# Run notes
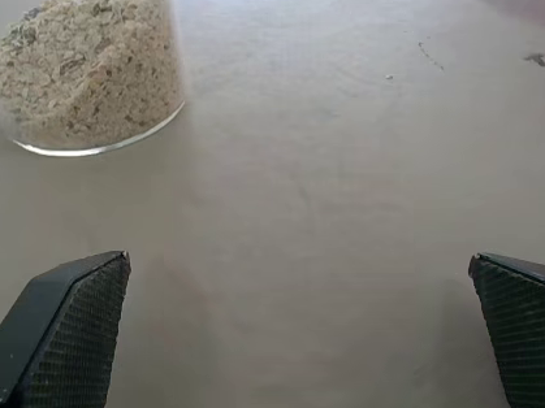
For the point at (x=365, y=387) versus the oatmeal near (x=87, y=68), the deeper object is the oatmeal near (x=87, y=68).
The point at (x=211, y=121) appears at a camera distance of 16.6 centimetres.
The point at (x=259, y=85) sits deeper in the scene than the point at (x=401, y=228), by 5.0 centimetres.
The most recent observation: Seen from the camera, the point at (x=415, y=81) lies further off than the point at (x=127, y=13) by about 3.2 centimetres.
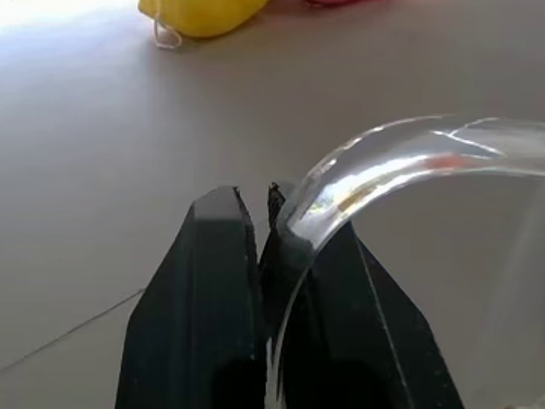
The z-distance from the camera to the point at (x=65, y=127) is 32.5 centimetres.
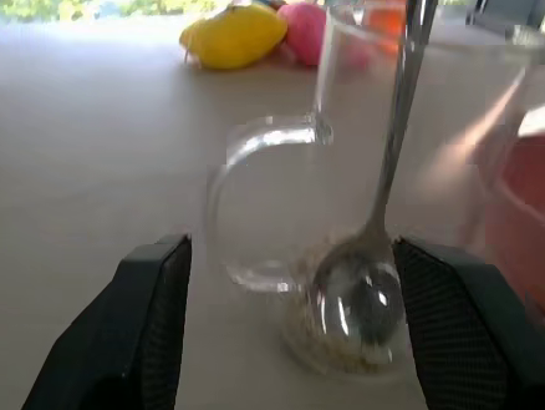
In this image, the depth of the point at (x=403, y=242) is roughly 10.3 centimetres.
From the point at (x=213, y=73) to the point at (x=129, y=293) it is 46.2 centimetres.
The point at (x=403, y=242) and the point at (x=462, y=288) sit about 2.9 centimetres from each other.
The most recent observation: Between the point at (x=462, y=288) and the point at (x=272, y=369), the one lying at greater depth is the point at (x=272, y=369).
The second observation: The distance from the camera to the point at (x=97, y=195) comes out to 27.0 centimetres.
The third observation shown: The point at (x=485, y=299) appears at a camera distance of 7.2 centimetres.
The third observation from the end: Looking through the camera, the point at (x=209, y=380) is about 10.1 centimetres away.
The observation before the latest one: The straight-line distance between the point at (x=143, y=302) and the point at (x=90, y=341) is 14.4 centimetres.
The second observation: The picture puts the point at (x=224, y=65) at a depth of 38.6 centimetres.
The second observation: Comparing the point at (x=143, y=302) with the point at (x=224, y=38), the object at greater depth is the point at (x=224, y=38).
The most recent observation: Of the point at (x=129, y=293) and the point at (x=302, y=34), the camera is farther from the point at (x=302, y=34).
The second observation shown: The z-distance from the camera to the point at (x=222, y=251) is 7.4 centimetres.
